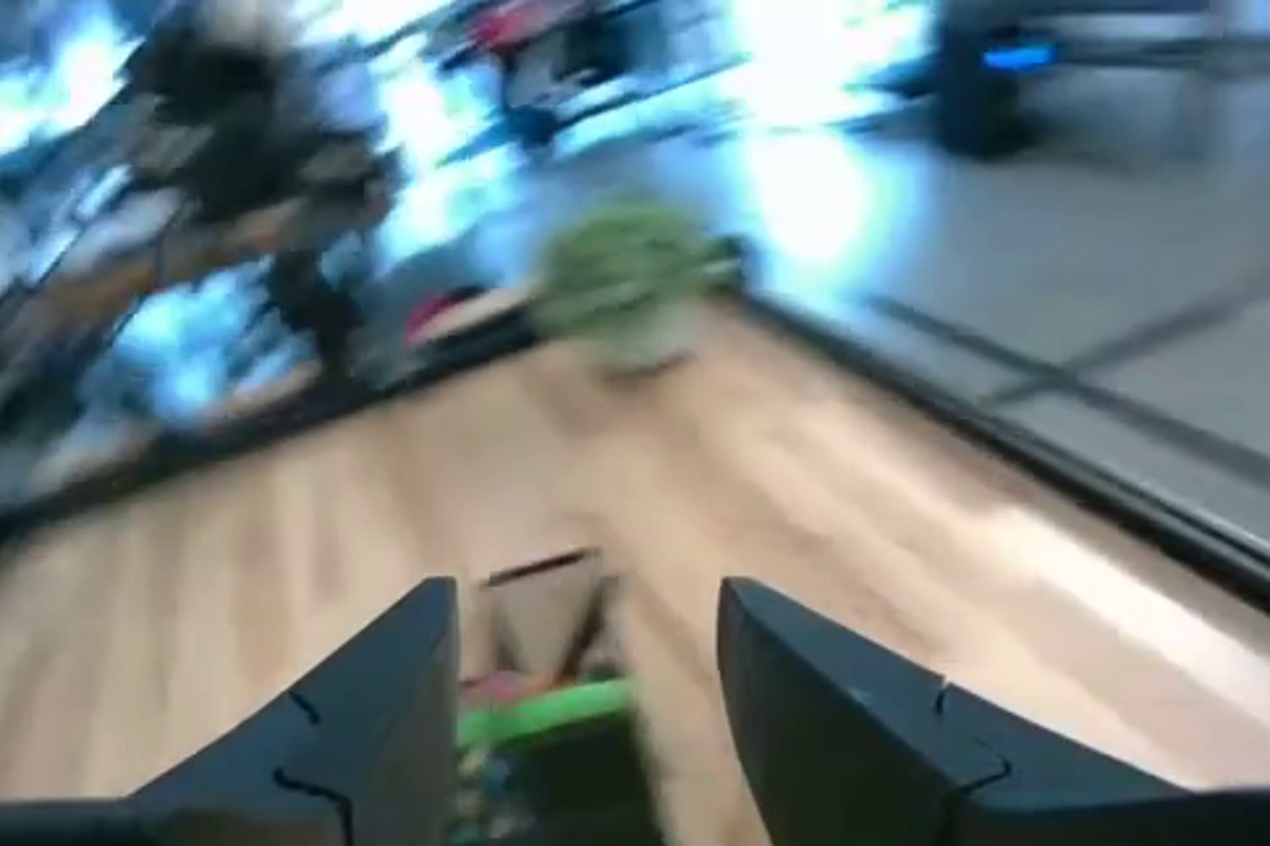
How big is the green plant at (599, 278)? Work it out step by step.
True span ≈ 14.6 cm
Endpoints: (537, 307), (702, 232)
Span in pixels = sqrt((702 - 537)^2 + (307 - 232)^2) = 181 px
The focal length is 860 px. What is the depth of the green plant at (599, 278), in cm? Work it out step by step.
Depth = focal length * true span / span in pixels = 860 * 14.6 / 181 = 69.4 cm
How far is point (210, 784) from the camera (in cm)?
5.8
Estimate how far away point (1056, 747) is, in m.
0.064
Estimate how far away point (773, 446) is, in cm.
58.4
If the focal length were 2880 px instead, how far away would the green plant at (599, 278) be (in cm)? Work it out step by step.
Depth = focal length * true span / span in pixels = 2880 * 14.6 / 181 = 232.3 cm
